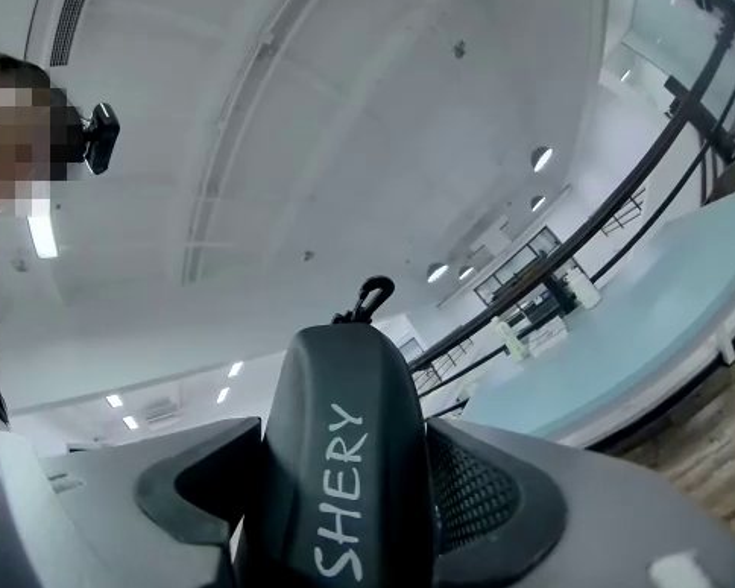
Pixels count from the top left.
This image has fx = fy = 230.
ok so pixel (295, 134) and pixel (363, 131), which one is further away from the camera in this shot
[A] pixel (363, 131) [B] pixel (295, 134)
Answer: A
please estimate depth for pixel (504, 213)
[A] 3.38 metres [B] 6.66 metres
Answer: B
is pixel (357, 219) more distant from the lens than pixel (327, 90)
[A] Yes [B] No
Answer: A
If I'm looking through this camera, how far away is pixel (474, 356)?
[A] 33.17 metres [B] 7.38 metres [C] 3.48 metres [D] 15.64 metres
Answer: B
